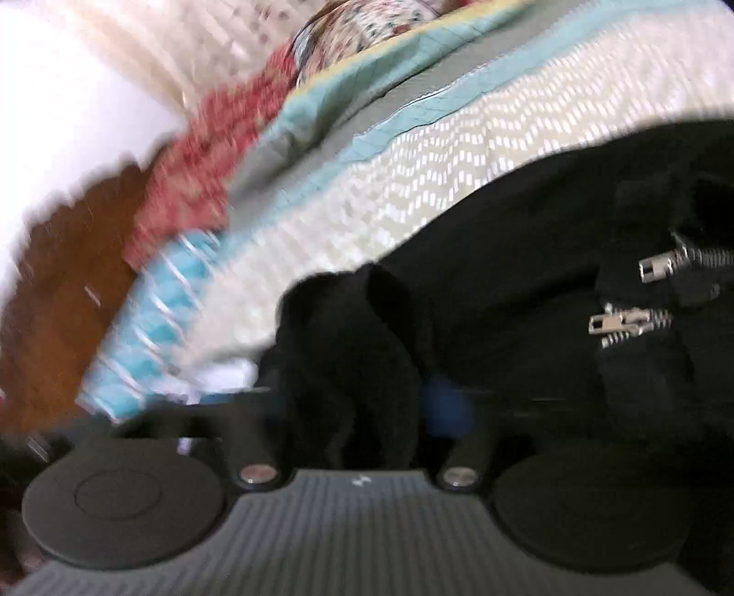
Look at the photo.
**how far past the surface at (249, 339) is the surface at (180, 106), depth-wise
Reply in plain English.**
Looks like 831 millimetres.

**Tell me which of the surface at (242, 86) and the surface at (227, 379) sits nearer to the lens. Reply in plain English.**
I'd say the surface at (227, 379).

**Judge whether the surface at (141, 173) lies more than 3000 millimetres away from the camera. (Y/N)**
N

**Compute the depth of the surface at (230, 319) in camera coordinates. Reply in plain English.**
Somewhere near 545 millimetres.

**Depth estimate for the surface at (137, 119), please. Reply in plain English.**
Around 1131 millimetres.

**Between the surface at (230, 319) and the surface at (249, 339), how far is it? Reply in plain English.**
Around 137 millimetres.

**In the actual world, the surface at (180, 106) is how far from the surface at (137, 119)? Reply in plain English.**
That's roughly 221 millimetres.

